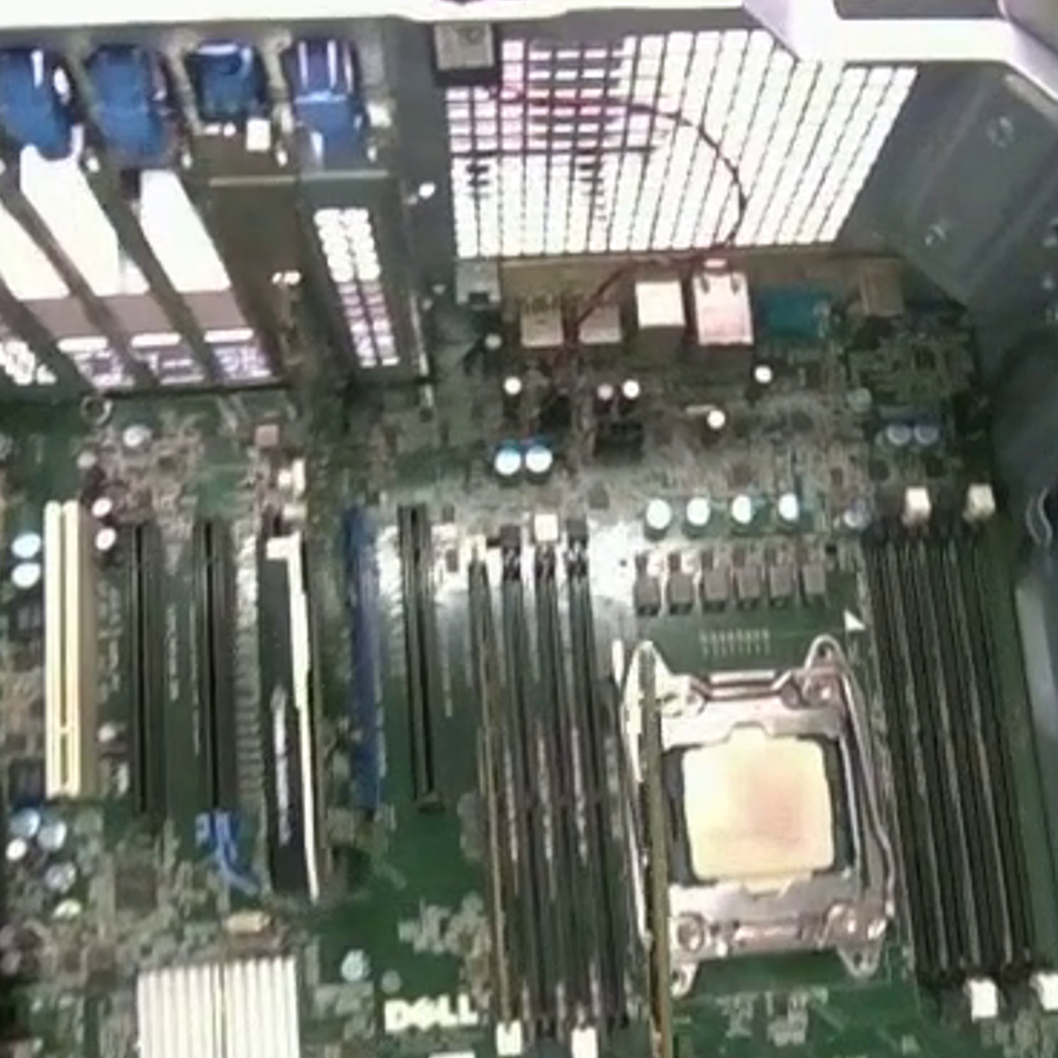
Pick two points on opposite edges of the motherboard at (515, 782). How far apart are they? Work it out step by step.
Physical size ≈ 30.6 cm
Opposite edges: (8, 849), (1028, 715)
Size in the image = √((1028 − 8)² + (849 − 715)²) = 1029 px
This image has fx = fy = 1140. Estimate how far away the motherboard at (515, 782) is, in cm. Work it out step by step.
Distance = focal length × physical size / size in the image = 1140 × 30.6 / 1029 = 33.9 cm
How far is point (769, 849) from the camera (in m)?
0.336
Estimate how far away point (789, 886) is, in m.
0.336
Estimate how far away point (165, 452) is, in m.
0.352
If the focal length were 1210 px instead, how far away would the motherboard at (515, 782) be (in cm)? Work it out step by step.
Distance = focal length × physical size / size in the image = 1210 × 30.6 / 1029 = 36.0 cm
